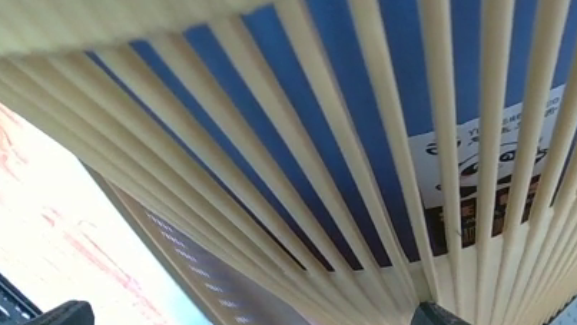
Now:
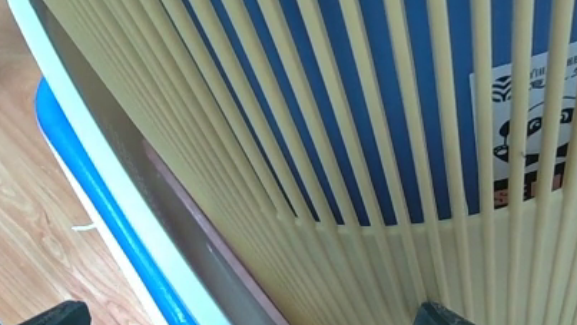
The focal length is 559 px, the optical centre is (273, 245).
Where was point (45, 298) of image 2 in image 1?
[16, 220]
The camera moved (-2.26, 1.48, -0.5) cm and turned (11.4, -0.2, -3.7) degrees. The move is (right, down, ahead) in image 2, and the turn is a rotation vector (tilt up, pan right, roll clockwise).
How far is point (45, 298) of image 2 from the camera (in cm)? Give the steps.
Match in image 1: (16, 220)
Lens distortion: small
Without the rotation = (16, 220) rotated by (-11.4, 0.2, 3.7) degrees = (15, 315)
Parallax in x = 15 - 45 = -30 px
Pixels from centre = 15 - 273 = -258 px
Depth = (focal length * move right - pixels from centre * move ahead) / parallax = (559 * (-2.26) - (-258) * (-0.5)) / (-30) = (-1263.34 - 129) / (-30) = -1392.34 / (-30) = 46.4 cm
